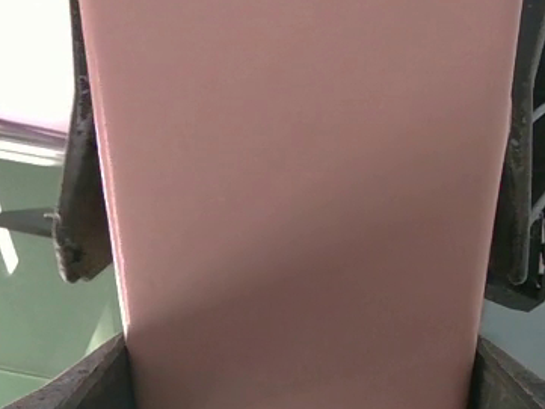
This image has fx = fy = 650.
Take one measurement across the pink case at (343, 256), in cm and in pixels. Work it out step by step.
True span ~ 6.5 cm
Edges: (115, 256), (485, 256)
Apparent span = 485 - 115 = 370 px
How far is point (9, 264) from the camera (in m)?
1.45
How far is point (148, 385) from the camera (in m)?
0.13
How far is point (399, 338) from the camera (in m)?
0.12
